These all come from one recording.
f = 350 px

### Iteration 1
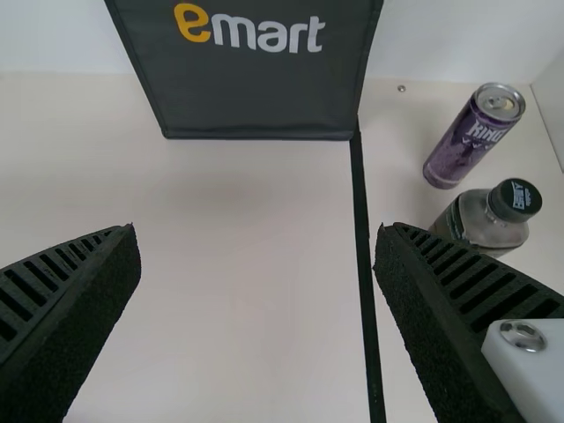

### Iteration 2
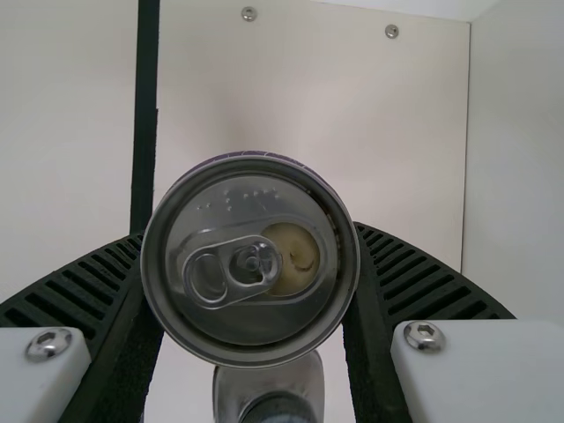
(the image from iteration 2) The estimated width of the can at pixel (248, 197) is 5.4cm.
